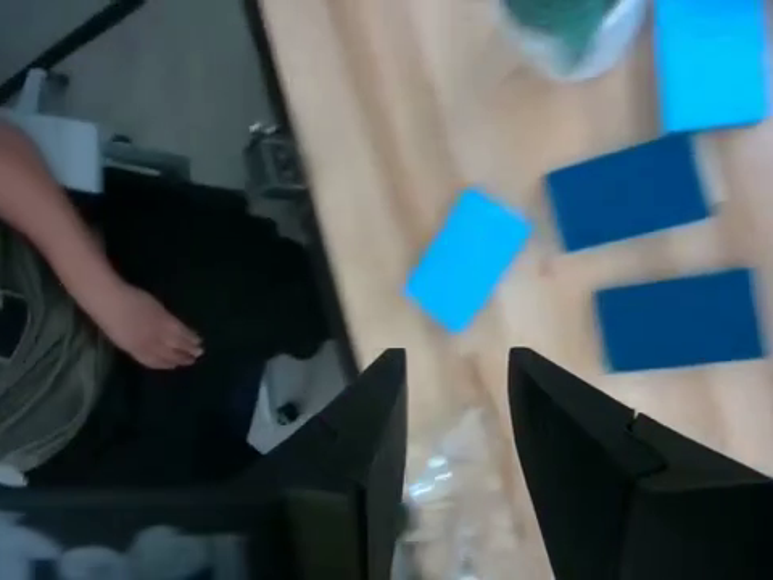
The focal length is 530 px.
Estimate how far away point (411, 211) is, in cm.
45.9
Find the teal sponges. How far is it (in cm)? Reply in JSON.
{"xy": [680, 318], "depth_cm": 37.5}
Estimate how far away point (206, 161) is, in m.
1.63
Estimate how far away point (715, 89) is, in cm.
35.2
